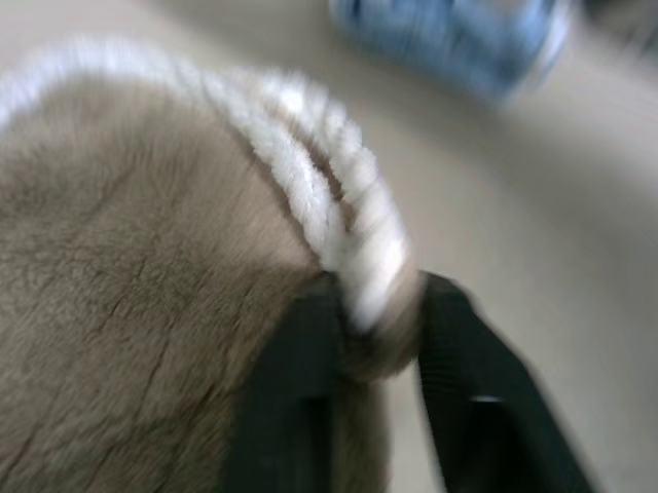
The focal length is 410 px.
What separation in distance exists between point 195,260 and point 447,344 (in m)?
0.059

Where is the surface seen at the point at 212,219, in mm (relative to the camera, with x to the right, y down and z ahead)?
(-29, -7, 100)

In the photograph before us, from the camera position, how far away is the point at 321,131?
0.106 m

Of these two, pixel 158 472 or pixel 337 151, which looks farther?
pixel 337 151

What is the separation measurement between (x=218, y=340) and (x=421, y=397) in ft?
0.142

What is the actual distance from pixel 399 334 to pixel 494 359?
19mm

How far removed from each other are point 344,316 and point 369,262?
1.3 centimetres

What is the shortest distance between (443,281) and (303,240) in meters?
0.035

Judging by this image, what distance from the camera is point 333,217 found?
0.093m

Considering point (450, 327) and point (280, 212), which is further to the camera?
point (280, 212)

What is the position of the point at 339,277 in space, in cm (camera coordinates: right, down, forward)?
(0.2, 0.6, 8.7)

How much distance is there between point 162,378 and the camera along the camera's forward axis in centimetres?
8.0

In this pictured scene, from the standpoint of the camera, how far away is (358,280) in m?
0.085

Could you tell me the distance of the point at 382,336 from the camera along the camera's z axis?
8.2 cm

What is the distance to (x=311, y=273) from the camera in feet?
0.314

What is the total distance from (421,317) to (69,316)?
0.233 feet

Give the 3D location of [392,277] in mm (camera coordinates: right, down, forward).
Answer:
(13, 6, 84)

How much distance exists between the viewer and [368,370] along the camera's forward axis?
85 mm

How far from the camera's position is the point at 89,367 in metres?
0.078

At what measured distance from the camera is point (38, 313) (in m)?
0.080
